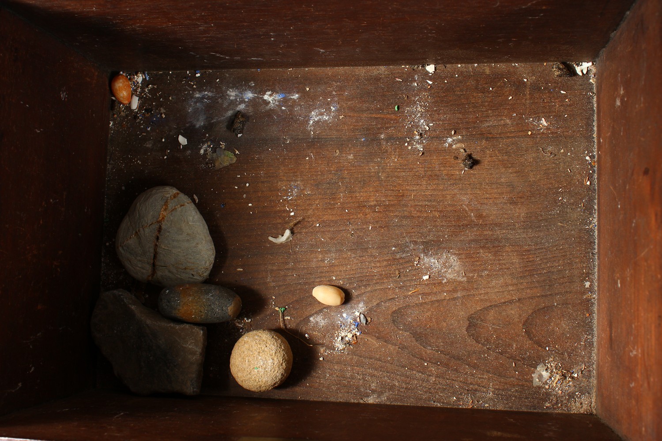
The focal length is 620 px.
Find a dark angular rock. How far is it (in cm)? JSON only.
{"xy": [148, 345], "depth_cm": 33.5}
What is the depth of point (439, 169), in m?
0.350
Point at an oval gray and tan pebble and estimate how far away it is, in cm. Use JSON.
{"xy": [165, 238], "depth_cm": 34.0}
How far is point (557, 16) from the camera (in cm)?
30.2
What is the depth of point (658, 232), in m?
0.275
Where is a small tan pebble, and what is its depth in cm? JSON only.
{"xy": [261, 360], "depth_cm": 32.6}
